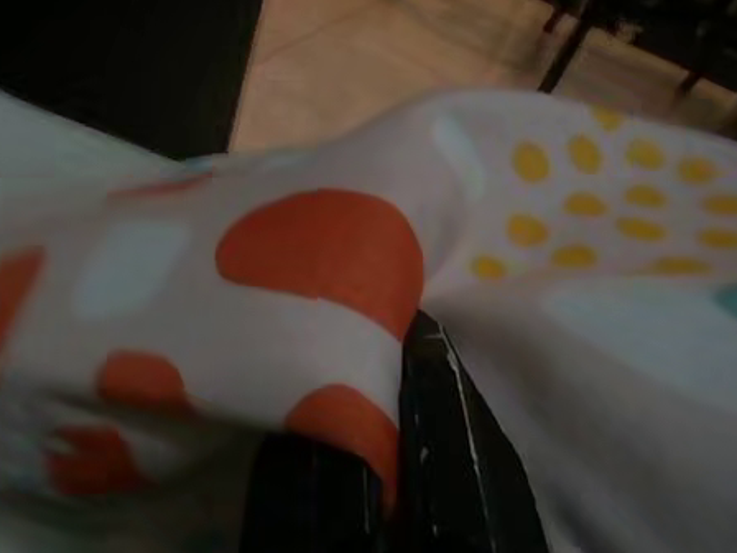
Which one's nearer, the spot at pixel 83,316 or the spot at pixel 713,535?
The spot at pixel 713,535 is in front.
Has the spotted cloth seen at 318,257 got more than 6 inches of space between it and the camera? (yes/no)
no
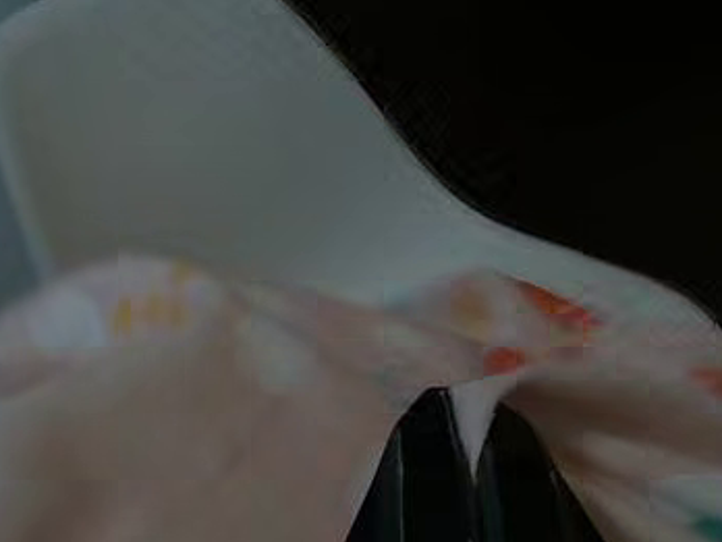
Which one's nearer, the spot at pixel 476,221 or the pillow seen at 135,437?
The pillow seen at 135,437 is in front.
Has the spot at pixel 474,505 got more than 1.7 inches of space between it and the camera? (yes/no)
yes
